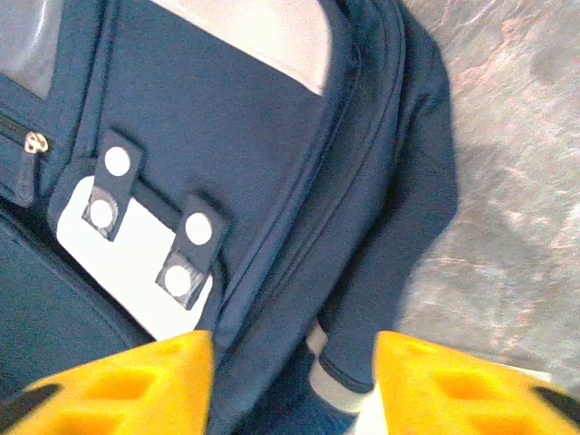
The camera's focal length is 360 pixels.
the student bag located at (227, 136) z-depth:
157 millimetres.
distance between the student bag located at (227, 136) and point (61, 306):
134 millimetres.
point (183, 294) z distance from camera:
174 millimetres.
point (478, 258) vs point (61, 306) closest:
Point (478, 258).
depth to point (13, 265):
198 millimetres.
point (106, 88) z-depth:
181 millimetres.
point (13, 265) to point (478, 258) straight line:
245 millimetres.
